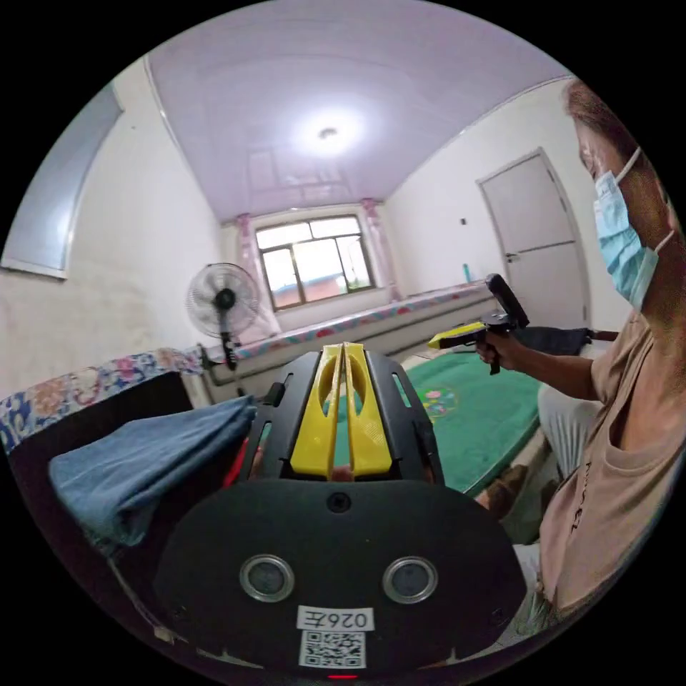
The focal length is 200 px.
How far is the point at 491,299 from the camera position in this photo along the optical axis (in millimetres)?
2713

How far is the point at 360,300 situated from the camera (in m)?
4.77

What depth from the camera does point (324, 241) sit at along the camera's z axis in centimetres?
454.2

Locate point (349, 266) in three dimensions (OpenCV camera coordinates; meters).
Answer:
(0.124, -2.105, 4.813)

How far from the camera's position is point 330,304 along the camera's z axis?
4589mm

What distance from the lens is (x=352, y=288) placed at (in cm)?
489.5

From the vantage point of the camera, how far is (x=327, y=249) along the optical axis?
180.60 inches

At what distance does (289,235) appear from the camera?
4.28 m

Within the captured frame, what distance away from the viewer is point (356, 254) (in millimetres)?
4824

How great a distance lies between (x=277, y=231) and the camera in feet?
13.70
